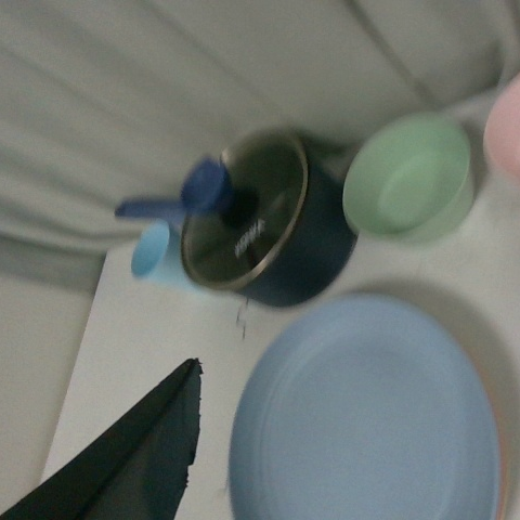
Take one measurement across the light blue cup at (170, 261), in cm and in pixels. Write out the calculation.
Real size ≈ 5.8 cm
Opposite edges: (164, 285), (178, 232)
Apparent size = √((178 − 164)² + (285 − 232)²) = 55 px
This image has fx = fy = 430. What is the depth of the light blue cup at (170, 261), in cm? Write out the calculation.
Depth = focal length × real size ÷ apparent size = 430 × 5.8 ÷ 55 = 45.3 cm
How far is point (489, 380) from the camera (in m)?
0.297
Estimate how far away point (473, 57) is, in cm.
32.8
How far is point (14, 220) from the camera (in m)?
0.586
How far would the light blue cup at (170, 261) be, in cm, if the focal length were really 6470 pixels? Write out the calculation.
Depth = focal length × real size ÷ apparent size = 6470 × 5.8 ÷ 55 = 682.3 cm
